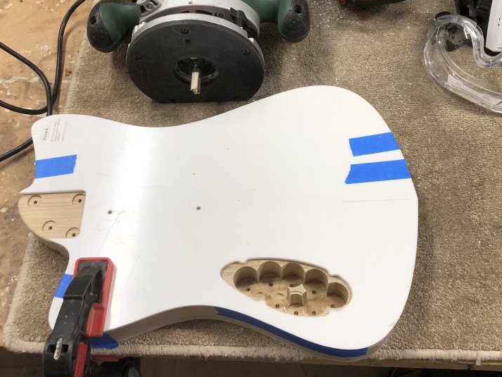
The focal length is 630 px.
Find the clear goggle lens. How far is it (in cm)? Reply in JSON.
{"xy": [489, 72], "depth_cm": 76.7}
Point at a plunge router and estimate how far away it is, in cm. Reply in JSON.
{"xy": [198, 21], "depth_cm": 65.2}
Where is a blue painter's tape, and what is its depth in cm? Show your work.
Position in the image: (291, 336)
Edges: (215, 309), (366, 354)
Size in the image = √((366 − 215)² + (354 − 309)²) = 158 px
True size ≈ 14.3 cm
Depth = focal length × true size ÷ size in the image = 630 × 14.3 ÷ 158 = 57.0 cm
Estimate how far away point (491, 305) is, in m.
0.636
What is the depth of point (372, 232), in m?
0.609
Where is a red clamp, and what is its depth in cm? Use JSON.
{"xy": [79, 321], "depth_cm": 55.1}
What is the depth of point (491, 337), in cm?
62.0
